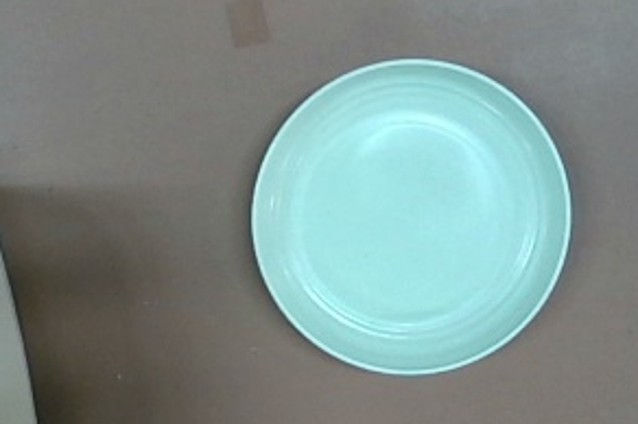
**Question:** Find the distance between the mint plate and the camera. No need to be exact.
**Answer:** 21 inches

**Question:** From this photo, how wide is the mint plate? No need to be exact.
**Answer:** 8 inches

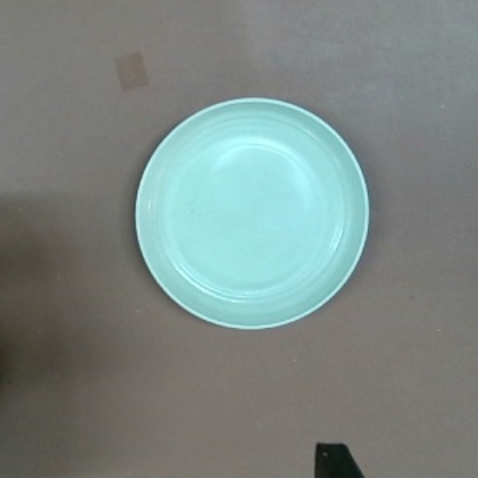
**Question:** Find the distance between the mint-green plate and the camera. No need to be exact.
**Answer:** 21 inches

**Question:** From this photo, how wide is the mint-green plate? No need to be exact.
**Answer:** 8 inches

